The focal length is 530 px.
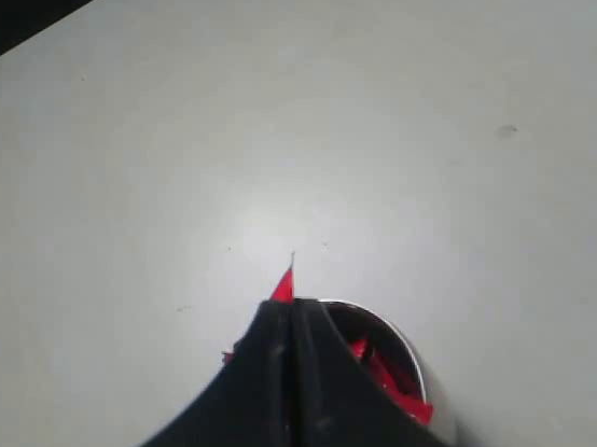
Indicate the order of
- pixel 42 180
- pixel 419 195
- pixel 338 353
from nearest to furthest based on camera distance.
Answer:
pixel 338 353 < pixel 419 195 < pixel 42 180

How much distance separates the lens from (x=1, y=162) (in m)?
0.438

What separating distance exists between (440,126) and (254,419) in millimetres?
266

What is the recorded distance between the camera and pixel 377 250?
0.919 ft

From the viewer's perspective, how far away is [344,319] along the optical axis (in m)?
0.185

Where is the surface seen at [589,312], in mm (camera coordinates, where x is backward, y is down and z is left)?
(-231, 38, -124)

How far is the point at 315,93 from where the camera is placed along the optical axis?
36.0 cm

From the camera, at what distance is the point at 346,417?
74mm

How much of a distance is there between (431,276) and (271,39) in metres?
0.240

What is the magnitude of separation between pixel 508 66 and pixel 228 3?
25.2 centimetres

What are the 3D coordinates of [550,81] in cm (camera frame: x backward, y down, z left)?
(-30.1, -8.1, -14.3)

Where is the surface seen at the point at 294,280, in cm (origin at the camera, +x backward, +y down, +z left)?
(-28.7, 3.1, 0.2)

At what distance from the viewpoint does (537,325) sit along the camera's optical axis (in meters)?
0.235

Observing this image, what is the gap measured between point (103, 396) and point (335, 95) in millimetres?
228

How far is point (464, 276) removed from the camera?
25.8 centimetres

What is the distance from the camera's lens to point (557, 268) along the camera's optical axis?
0.245m

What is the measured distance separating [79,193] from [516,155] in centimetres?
29.3

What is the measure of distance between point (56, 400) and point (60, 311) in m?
0.055

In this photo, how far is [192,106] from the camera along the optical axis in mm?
396

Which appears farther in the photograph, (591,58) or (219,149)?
(219,149)

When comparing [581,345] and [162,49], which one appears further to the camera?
[162,49]

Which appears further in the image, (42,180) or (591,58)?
(42,180)

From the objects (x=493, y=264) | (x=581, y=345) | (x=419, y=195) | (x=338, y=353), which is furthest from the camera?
(x=419, y=195)
